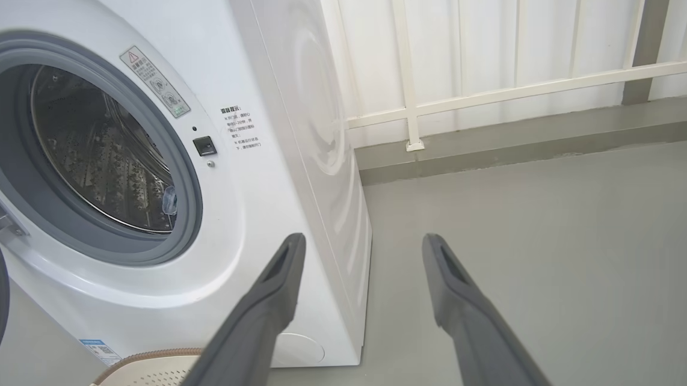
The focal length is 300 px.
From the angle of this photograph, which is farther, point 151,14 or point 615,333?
point 615,333

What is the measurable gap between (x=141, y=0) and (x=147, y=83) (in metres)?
0.082

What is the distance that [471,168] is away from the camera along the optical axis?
1016 mm

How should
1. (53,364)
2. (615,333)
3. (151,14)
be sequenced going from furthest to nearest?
(53,364), (615,333), (151,14)

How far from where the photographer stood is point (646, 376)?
0.388m

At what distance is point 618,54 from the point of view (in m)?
0.893

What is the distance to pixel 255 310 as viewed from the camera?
68 millimetres

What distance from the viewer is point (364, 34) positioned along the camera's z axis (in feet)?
3.061

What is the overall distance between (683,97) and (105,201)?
5.736 ft

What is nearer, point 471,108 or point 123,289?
point 123,289

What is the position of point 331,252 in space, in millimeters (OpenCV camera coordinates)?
(-17, 85, 424)

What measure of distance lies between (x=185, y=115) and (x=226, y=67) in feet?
0.278

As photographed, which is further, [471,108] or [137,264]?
[471,108]

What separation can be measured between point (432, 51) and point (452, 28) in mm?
86

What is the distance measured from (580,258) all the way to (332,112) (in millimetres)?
598

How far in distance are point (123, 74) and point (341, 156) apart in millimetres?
328

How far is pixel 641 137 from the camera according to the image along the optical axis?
2.876 ft

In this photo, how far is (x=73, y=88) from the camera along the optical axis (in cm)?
51.5

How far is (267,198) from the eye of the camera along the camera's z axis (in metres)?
0.344

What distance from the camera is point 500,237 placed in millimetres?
711

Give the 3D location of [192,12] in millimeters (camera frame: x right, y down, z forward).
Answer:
(-130, -155, 253)

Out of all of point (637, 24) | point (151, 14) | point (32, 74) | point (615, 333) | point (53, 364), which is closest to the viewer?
point (151, 14)

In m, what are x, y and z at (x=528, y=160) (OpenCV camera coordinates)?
(0.627, -0.111, 0.970)
